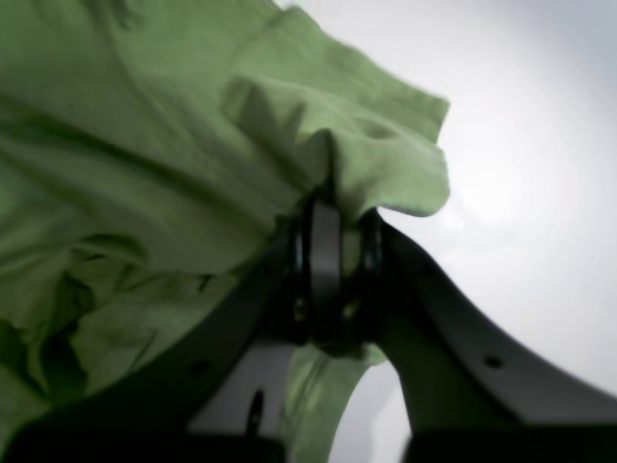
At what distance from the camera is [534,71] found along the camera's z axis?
217 mm

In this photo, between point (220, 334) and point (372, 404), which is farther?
point (372, 404)

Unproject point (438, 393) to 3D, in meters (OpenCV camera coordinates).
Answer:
(0.025, 0.031, 0.065)

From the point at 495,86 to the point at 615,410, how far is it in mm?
221

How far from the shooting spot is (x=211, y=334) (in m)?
0.07

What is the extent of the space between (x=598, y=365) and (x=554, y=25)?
241 mm

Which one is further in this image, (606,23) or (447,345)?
(606,23)

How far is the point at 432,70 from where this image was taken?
20.9 cm

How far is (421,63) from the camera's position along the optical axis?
0.21 metres

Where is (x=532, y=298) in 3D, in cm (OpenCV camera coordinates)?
(15.4, 4.6, 22.8)

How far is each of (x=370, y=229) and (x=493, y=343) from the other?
4.7cm

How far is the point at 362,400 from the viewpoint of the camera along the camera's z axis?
0.719ft

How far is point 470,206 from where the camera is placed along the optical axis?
0.717ft

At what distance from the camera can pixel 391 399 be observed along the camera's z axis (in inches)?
8.71

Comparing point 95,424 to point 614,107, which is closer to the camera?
point 95,424

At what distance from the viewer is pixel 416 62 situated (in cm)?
20.8

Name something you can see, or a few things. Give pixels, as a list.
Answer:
- T-shirt [90,161]

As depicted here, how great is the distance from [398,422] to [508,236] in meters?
0.14
